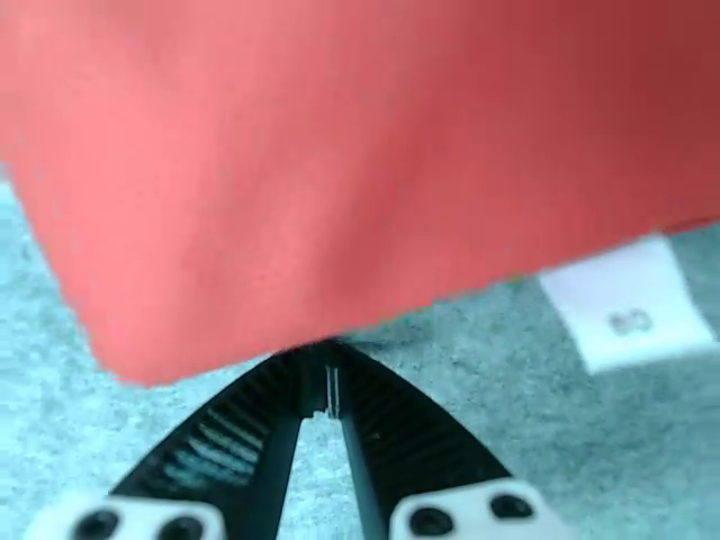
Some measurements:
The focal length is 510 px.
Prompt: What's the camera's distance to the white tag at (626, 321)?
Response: Somewhere near 119 mm.

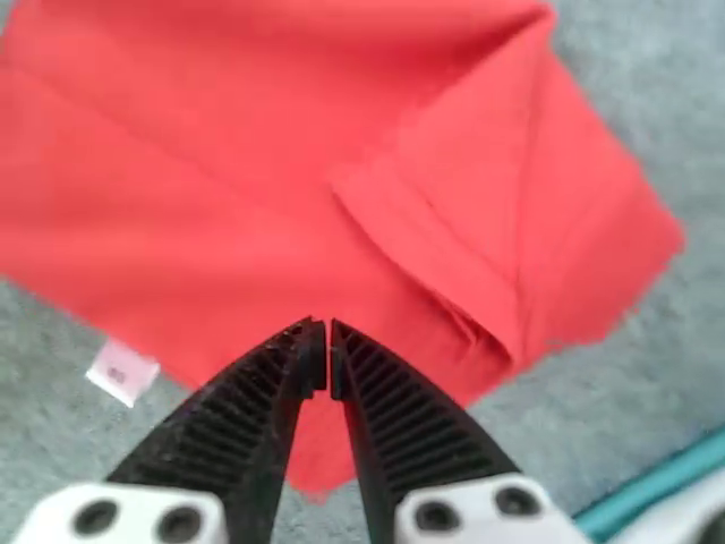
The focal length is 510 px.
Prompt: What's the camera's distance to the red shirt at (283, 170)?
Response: Somewhere near 159 mm.

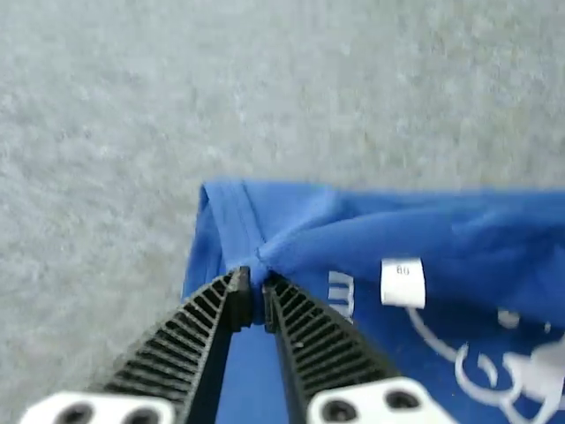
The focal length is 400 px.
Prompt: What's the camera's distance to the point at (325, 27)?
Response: Somewhere near 256 mm.

